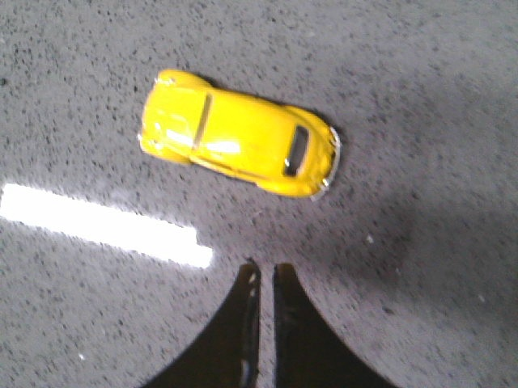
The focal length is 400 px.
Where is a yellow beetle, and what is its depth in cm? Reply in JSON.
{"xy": [265, 143], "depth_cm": 19.0}
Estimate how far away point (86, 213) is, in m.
0.234
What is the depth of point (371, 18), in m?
0.229
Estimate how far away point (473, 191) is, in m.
0.226
